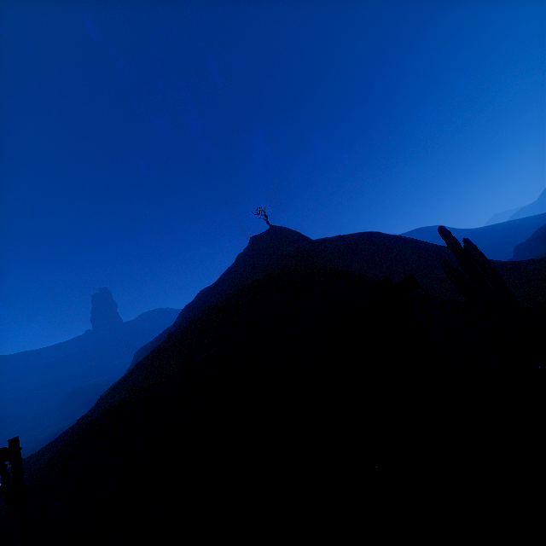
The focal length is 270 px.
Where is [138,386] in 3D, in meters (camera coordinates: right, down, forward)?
(-8.51, 7.21, 17.28)

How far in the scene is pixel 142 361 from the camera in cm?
2191

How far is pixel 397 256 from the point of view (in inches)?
1105

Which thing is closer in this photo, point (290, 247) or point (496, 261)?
point (496, 261)

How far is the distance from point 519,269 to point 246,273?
85.1 ft

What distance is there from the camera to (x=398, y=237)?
99.8 feet

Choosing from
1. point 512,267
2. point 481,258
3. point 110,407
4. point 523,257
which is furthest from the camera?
point 523,257

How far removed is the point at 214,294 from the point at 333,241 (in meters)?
17.9

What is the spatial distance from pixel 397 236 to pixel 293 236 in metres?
12.9

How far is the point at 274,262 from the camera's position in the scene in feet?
81.5

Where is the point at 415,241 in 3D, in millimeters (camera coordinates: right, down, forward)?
(15439, -3477, 29672)

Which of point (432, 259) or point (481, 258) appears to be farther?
point (432, 259)

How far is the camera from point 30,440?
71062mm

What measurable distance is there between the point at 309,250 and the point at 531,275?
1565 cm

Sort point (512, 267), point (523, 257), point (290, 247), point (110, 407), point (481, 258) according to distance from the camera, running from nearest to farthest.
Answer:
point (481, 258), point (110, 407), point (512, 267), point (290, 247), point (523, 257)

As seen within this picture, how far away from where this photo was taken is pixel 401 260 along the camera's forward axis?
27469 millimetres

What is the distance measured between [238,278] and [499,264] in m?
26.4

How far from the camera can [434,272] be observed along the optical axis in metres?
23.5

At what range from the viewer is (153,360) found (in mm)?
17781

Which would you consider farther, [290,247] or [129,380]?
[290,247]

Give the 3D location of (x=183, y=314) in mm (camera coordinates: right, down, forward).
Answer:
(-16471, 7644, 50438)

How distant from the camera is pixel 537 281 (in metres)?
16.0

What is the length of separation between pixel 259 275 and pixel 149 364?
10529 mm
